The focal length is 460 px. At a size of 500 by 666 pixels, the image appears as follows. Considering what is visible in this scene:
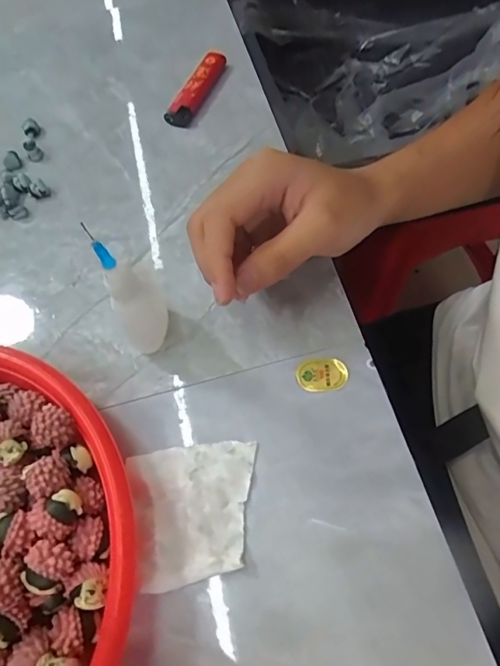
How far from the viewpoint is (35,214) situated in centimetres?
33.4

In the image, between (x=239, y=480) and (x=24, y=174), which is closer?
(x=239, y=480)

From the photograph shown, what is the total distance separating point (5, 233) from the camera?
32.7 cm

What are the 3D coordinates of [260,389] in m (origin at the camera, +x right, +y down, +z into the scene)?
(0.006, 0.032, 0.258)

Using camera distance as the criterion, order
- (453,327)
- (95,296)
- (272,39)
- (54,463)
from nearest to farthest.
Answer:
(54,463)
(95,296)
(453,327)
(272,39)

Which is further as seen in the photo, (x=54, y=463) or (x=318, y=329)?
(x=318, y=329)

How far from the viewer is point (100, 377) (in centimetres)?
26.9

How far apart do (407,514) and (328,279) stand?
0.140 metres

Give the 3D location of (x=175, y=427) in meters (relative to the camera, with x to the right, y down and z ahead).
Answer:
(-0.041, 0.052, 0.253)

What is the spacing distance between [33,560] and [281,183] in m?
0.208

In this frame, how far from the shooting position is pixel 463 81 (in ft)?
2.135

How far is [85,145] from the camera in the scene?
36.2cm

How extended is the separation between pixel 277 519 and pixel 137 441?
0.085 metres

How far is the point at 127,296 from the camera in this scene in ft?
0.758

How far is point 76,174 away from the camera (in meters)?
0.346

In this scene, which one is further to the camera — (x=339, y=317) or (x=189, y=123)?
(x=189, y=123)

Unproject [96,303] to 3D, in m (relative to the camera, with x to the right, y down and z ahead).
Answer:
(-0.098, -0.019, 0.293)

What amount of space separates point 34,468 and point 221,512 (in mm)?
91

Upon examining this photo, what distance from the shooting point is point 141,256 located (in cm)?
30.7

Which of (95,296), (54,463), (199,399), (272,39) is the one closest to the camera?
(54,463)

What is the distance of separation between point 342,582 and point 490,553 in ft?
0.634

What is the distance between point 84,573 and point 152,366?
4.33 inches

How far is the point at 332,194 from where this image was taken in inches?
9.38
